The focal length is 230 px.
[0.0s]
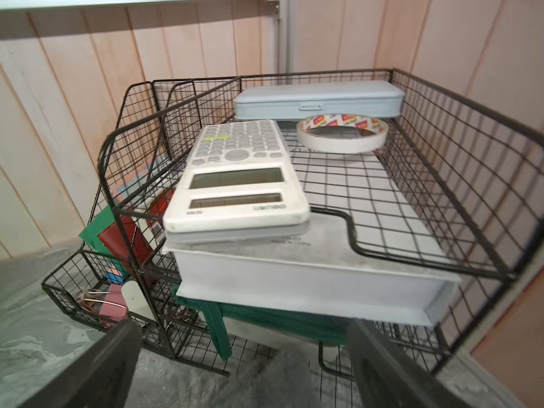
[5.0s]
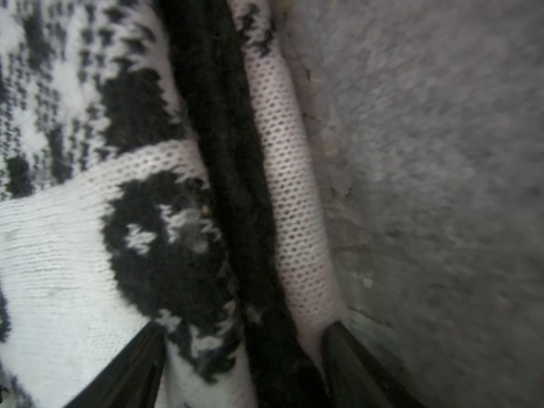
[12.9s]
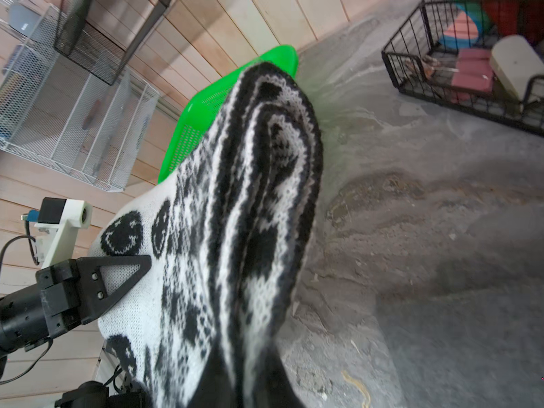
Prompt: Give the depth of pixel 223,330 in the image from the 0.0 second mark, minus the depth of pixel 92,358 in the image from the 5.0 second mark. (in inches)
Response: 4.0 inches.

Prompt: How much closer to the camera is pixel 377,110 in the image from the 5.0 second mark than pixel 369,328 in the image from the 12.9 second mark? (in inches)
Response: 7.7 inches.

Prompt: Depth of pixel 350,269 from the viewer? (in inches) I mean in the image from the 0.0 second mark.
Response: 5.3 inches.

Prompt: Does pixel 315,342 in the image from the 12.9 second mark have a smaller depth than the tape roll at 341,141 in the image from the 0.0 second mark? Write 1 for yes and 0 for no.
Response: 0

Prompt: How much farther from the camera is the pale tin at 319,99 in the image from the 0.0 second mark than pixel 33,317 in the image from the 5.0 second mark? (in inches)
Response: 6.3 inches.

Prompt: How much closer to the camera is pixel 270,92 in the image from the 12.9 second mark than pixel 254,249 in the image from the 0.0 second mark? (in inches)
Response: 2.8 inches.

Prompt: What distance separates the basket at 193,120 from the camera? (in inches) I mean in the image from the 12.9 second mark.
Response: 23.1 inches.

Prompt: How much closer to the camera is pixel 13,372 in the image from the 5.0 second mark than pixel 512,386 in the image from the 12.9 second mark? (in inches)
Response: 2.4 inches.

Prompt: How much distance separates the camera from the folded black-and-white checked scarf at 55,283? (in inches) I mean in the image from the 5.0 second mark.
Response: 4.3 inches.

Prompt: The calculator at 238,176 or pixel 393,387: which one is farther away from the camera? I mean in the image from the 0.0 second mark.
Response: The calculator at 238,176.

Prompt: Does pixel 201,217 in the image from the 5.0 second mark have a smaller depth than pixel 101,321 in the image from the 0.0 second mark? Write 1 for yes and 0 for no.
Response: 1

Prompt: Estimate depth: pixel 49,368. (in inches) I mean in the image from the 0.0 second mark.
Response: 10.1 inches.

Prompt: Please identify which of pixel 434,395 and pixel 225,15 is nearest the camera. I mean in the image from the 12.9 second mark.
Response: Pixel 434,395.

